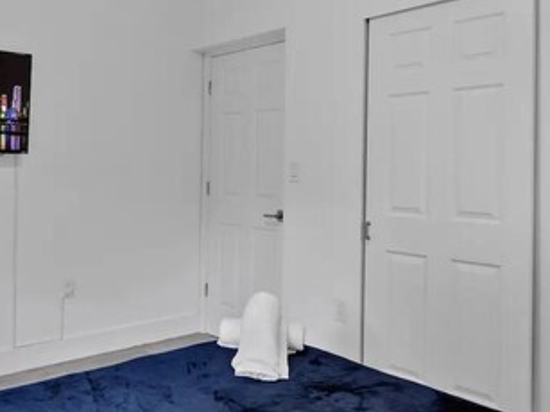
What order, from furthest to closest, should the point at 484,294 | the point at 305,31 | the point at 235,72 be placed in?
1. the point at 235,72
2. the point at 305,31
3. the point at 484,294

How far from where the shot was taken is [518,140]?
2809 mm

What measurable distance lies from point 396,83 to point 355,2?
1.73ft

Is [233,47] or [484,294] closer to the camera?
[484,294]

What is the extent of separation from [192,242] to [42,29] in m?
1.90

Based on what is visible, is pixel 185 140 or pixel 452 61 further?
pixel 185 140

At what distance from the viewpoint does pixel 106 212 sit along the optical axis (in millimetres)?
3815

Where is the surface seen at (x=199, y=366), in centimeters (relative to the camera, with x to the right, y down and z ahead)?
(-28, 57, 212)

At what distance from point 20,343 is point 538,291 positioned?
109 inches

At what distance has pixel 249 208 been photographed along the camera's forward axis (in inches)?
163

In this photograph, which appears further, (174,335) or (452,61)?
(174,335)

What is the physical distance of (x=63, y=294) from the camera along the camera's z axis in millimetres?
3585

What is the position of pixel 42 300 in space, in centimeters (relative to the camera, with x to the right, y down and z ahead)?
(-145, 59, 348)

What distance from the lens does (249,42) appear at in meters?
4.00

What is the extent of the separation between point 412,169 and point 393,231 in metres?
0.35

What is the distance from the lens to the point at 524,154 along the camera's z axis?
280cm

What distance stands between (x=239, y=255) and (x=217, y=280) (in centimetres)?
29

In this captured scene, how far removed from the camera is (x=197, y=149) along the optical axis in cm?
438

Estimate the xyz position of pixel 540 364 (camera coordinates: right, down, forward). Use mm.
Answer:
(1123, 680, 2852)

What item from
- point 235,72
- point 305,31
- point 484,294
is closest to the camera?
point 484,294

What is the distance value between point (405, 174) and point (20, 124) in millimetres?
2179

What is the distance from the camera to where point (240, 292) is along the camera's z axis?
422 centimetres

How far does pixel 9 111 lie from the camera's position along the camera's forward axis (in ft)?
10.3
